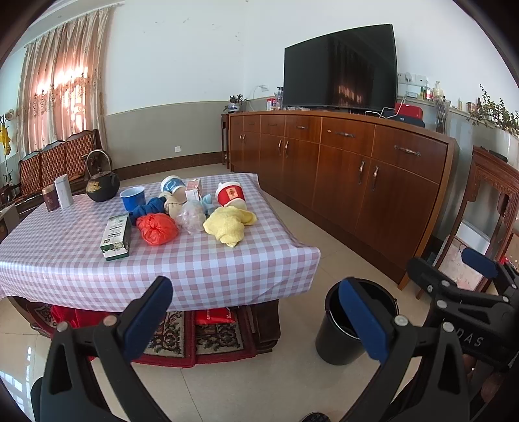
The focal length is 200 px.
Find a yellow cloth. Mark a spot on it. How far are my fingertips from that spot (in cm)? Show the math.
Where the fingertips would meet: at (253, 273), depth ≈ 13.1 cm
Yellow cloth: at (226, 223), depth ≈ 35.3 cm
Forward = object depth - fingertip depth = 35.3 - 13.1 = 22.2 cm
Right of the fingertips ≈ -4.9 cm
Down from the fingertips ≈ -3.1 cm
Distance = √(forward² + right² + down²) = √(22.2² + (-4.9)² + (-3.1)²) = 22.9 cm
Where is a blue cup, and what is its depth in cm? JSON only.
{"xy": [132, 197], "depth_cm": 48.2}
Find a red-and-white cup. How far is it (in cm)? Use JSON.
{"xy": [229, 192], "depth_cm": 45.5}
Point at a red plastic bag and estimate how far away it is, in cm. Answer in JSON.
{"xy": [159, 229], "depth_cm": 35.0}
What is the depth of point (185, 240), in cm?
38.1
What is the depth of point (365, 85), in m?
0.90
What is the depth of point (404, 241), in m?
0.74
